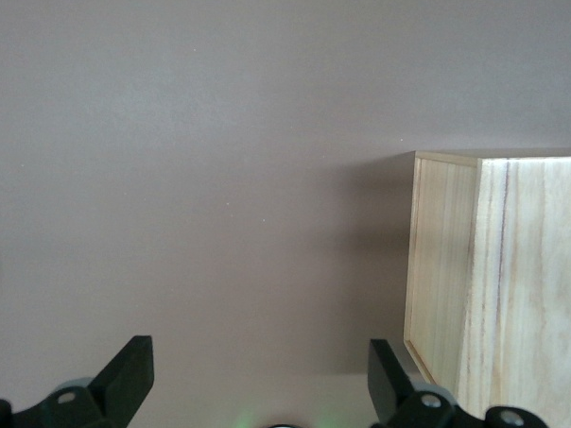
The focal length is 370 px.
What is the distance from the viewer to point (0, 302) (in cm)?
64.9

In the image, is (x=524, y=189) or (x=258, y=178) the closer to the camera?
(x=524, y=189)

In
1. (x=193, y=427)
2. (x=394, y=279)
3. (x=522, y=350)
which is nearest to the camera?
(x=522, y=350)

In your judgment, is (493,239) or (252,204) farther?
(252,204)

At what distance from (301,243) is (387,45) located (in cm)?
33.9

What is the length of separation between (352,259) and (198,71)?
0.395 m

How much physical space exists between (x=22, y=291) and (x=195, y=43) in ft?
1.725

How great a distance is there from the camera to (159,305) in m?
0.651

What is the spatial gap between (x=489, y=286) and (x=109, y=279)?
23.25 inches

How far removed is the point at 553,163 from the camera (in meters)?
0.390

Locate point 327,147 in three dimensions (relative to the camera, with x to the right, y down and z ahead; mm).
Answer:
(68, -107, 595)

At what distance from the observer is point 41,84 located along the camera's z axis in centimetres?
57.5

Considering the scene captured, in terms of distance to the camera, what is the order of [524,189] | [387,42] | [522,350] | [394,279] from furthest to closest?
[394,279] > [387,42] > [522,350] > [524,189]

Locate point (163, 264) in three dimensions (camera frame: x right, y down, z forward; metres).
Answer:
(-0.213, 0.087, 0.635)

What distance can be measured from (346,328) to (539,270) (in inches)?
13.19

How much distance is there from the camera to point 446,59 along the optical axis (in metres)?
0.567

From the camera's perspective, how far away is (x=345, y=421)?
699mm

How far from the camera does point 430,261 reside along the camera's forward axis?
1.771 feet

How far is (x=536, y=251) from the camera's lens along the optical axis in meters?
0.411

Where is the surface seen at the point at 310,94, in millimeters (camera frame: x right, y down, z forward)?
(39, -188, 578)

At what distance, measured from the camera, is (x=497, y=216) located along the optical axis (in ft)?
1.318

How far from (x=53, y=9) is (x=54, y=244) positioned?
14.60 inches

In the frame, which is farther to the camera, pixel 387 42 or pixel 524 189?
pixel 387 42
